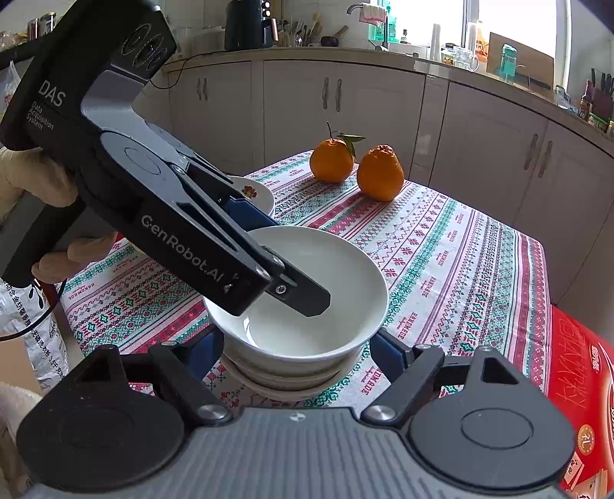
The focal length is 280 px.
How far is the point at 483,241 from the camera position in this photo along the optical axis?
1.280 feet

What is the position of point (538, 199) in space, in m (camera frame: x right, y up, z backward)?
(0.871, 0.232, -0.739)

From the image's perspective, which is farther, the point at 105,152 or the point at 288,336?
the point at 288,336

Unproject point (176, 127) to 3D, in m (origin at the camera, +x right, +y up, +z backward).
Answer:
(-0.832, 0.936, -1.678)

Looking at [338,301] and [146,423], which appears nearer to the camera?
[146,423]

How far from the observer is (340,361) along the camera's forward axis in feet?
0.463

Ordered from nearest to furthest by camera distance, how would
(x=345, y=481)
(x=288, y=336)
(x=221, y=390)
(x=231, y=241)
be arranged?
(x=345, y=481) → (x=231, y=241) → (x=288, y=336) → (x=221, y=390)

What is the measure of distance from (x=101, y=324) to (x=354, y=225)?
34.9cm

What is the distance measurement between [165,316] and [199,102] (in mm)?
1615

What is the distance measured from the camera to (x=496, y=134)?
0.734 meters

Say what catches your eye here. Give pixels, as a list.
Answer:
- floral plate [253, 192]

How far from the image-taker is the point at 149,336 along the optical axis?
0.244 meters

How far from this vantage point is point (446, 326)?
26.6 centimetres

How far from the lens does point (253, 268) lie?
0.096m

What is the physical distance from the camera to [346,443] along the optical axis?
0.045 m

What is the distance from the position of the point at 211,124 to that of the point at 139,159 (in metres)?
1.664

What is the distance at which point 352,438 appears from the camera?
4.7 centimetres
